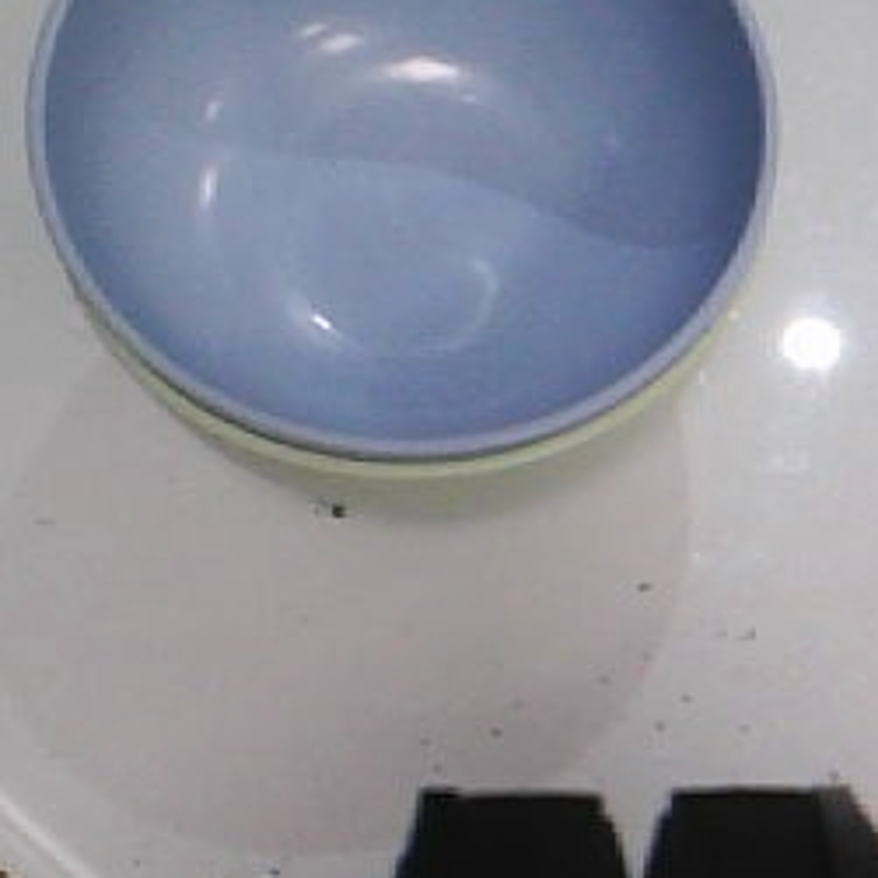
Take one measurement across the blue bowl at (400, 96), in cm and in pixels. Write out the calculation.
True size ≈ 13.4 cm
Edge pixels: (33, 134), (771, 134)
Size in pixels = 771 - 33 = 738 px
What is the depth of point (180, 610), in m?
0.346
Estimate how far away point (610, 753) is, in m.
0.335
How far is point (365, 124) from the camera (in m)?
0.369
